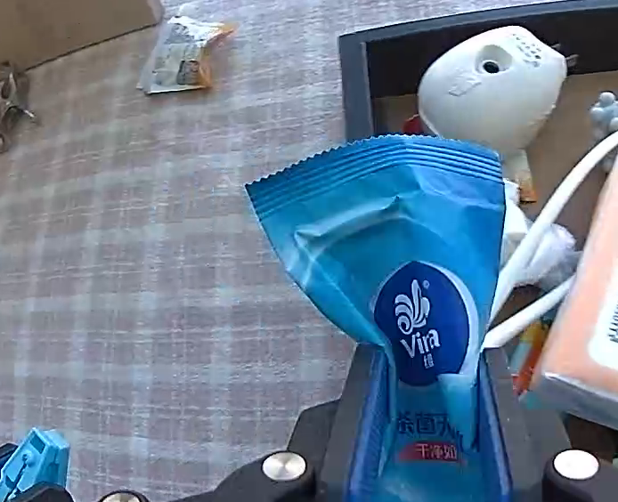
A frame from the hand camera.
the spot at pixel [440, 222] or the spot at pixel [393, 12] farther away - the spot at pixel [393, 12]
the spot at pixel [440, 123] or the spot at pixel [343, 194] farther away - the spot at pixel [440, 123]
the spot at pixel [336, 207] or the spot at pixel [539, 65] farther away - the spot at pixel [539, 65]
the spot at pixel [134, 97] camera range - 357 millimeters
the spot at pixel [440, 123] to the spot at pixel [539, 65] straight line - 53 millimeters
